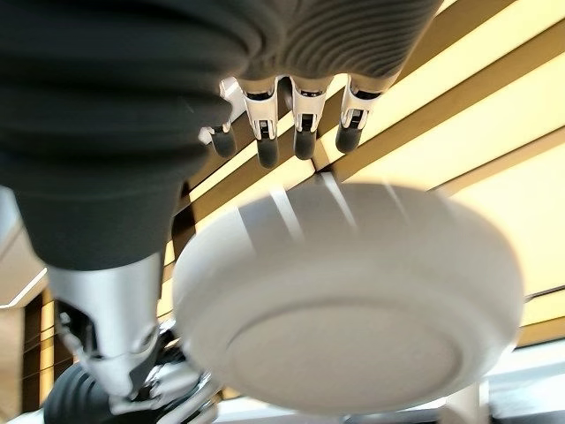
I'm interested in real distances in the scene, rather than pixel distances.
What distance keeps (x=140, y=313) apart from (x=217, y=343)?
0.08 metres

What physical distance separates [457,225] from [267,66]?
11.8 cm

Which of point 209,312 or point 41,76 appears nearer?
point 41,76

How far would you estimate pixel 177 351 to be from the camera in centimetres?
24.4

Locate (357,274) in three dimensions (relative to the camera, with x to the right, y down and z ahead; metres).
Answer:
(0.043, 0.024, 0.138)

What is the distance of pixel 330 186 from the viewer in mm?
141

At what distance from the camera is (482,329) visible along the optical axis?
151mm

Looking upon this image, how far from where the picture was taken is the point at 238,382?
0.709 ft

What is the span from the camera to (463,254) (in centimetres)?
13.6

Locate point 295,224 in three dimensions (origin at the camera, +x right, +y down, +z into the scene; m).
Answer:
(0.013, 0.000, 0.141)

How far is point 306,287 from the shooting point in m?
0.14

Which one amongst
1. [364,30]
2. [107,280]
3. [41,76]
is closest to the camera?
[41,76]

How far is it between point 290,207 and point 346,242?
0.03 meters

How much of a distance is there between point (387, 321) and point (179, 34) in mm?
163

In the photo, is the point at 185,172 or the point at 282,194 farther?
the point at 282,194

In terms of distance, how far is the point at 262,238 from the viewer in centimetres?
14.4

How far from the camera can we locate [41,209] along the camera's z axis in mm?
63
